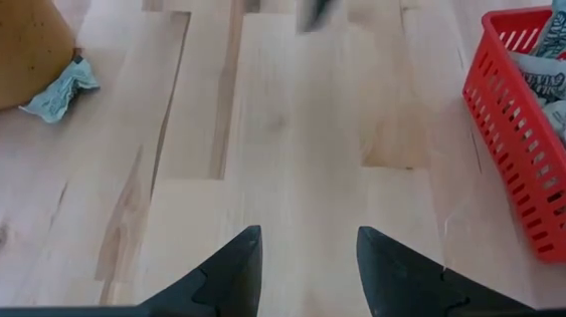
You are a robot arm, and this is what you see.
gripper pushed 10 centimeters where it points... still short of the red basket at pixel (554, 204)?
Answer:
Nope
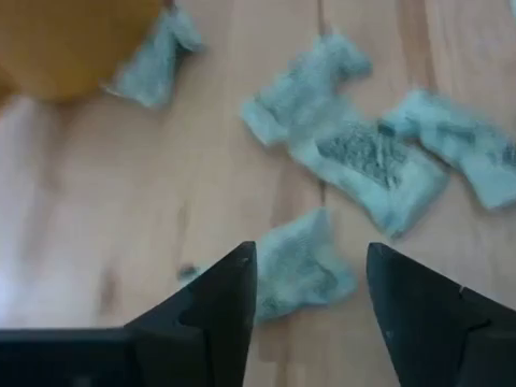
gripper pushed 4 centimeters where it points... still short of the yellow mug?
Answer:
Yep
